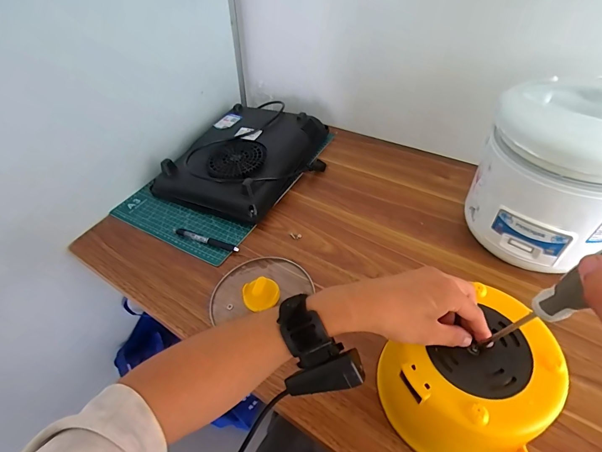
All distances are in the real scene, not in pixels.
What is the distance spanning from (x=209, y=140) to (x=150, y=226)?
24.1cm

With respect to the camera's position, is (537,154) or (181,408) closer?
(181,408)

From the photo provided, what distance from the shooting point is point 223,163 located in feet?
2.281

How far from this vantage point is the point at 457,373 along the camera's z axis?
31.7 cm

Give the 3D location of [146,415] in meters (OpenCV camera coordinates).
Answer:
(-0.125, 0.152, 0.270)

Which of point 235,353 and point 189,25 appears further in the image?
point 189,25

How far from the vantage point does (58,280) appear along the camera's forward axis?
2.483 ft

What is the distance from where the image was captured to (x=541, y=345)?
322 millimetres

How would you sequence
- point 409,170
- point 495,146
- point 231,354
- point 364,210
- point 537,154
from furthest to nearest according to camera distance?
point 409,170 → point 364,210 → point 495,146 → point 537,154 → point 231,354

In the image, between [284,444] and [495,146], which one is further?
[284,444]

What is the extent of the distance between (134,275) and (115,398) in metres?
0.348

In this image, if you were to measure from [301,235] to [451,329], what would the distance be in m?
0.337

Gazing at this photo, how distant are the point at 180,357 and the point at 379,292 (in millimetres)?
187

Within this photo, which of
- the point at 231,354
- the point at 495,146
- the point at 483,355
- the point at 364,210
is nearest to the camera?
the point at 231,354

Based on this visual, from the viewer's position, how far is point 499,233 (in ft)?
1.609

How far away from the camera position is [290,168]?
0.715 meters

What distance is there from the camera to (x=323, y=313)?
0.966ft

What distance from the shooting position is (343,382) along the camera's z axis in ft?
0.990

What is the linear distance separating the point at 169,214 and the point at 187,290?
199 millimetres

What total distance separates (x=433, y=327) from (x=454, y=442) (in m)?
0.121

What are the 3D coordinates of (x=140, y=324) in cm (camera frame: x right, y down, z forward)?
(-45.4, 27.7, 94.9)

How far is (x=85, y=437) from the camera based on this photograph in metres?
0.252

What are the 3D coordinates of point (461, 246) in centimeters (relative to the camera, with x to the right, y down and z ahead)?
(26.8, 3.5, 56.0)
